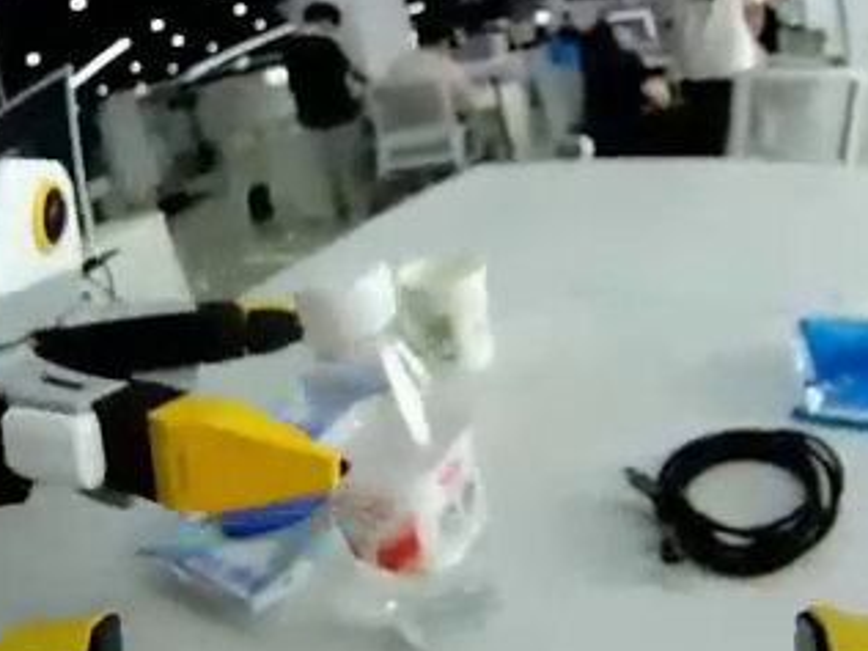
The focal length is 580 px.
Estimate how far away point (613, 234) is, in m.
0.667
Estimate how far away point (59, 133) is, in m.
0.556
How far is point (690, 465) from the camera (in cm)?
30.3
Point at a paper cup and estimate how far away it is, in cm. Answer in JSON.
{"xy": [446, 295], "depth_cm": 41.9}
